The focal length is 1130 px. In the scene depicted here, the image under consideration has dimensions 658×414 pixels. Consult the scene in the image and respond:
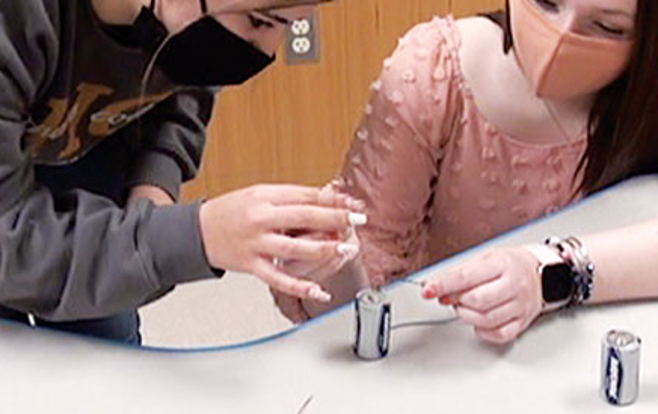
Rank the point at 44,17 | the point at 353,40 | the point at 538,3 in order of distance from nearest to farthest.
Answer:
1. the point at 44,17
2. the point at 538,3
3. the point at 353,40

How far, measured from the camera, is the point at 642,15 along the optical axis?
1170mm

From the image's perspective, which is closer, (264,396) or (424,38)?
(264,396)

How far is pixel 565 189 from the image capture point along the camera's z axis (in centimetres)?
136

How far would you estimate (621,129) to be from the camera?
128 centimetres

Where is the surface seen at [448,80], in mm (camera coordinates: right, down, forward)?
(143, -151, 1345)

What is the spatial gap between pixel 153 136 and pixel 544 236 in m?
0.49

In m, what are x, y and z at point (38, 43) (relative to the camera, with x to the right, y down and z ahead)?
(-0.27, -0.15, 1.02)

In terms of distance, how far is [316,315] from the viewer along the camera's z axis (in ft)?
4.09

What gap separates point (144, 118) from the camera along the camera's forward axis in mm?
1379

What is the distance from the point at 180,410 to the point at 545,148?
0.58m

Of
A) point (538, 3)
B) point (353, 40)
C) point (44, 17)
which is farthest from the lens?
point (353, 40)

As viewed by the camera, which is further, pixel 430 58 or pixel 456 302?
pixel 430 58

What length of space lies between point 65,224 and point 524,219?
0.60m

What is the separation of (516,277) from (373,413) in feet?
0.65

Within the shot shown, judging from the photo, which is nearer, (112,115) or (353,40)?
(112,115)

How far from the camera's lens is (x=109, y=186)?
4.65 ft

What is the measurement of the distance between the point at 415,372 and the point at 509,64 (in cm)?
45

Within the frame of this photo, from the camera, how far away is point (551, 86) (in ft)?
4.13

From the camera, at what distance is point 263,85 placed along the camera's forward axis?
2.54 metres

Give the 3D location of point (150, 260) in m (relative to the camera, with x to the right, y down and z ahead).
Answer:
(-0.16, 0.05, 1.02)

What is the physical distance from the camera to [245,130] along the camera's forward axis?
2.59 meters

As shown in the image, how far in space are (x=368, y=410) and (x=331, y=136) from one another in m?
1.68
